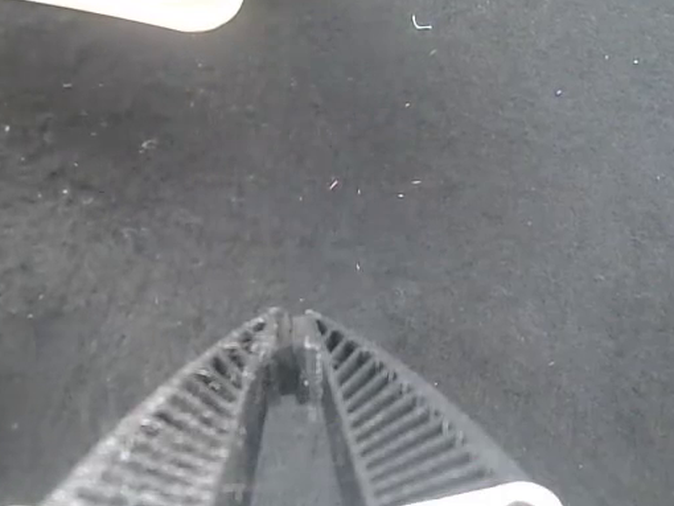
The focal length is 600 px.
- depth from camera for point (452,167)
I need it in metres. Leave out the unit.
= 0.193
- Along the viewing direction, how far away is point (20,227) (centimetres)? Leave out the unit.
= 17.7
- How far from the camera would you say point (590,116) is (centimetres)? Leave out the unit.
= 20.4
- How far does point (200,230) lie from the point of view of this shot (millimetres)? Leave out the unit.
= 180
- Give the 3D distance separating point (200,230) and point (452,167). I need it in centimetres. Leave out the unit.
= 8.2
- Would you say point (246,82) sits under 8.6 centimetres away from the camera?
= nope
